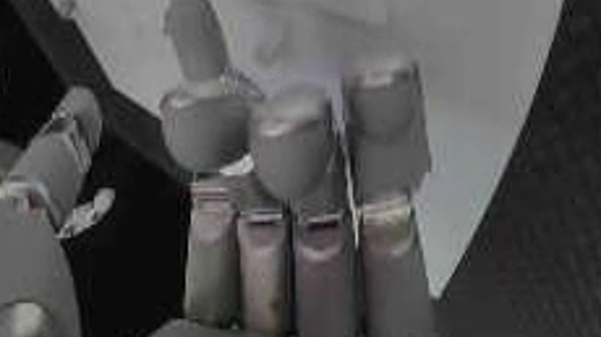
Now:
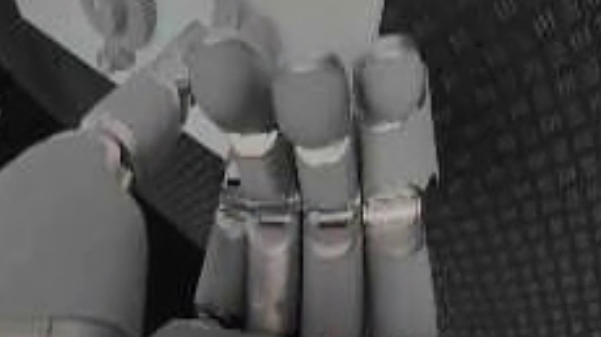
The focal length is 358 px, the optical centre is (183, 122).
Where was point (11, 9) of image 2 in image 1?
[103, 82]
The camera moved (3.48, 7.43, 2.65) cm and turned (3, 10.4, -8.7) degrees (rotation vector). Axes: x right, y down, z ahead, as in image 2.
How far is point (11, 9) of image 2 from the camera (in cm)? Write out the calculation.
In image 1: (103, 82)
Lens distortion: too large to triangulate
Depth by eye ≈ 41.2 cm
